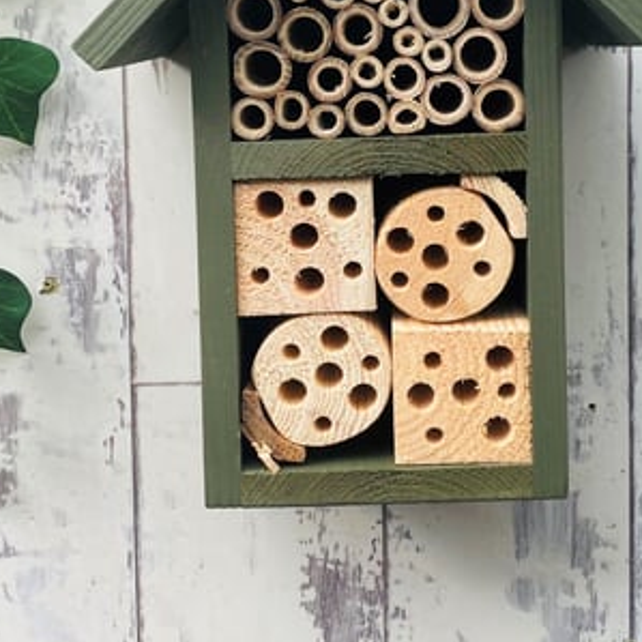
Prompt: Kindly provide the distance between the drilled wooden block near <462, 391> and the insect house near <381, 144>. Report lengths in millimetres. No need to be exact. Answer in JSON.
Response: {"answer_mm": 88}

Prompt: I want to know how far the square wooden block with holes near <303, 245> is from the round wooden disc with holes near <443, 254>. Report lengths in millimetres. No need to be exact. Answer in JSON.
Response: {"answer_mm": 46}

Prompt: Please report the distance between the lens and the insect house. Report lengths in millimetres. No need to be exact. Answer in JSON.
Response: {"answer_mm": 645}

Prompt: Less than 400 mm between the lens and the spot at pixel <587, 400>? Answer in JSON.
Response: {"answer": false}

